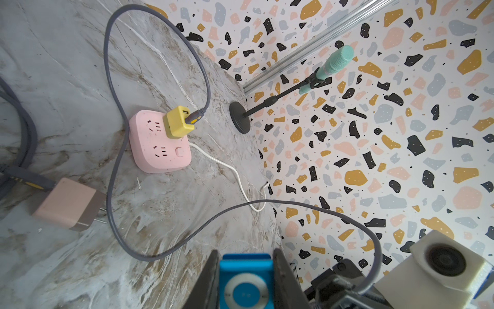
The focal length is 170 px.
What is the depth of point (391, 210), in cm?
53.5
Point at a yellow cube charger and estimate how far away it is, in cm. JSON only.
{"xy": [177, 129], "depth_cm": 28.9}
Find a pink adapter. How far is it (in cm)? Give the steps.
Pixel: (162, 155)
Endpoints: (153, 111), (165, 172)
Apparent span = sqrt((165 - 153)^2 + (172 - 111)^2) = 62 px
Physical span: about 10.0 cm
Distance from the camera = focal length * physical span / apparent span = 170 * 10.0 / 62 = 27.4 cm
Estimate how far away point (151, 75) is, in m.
0.354
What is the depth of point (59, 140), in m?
0.207
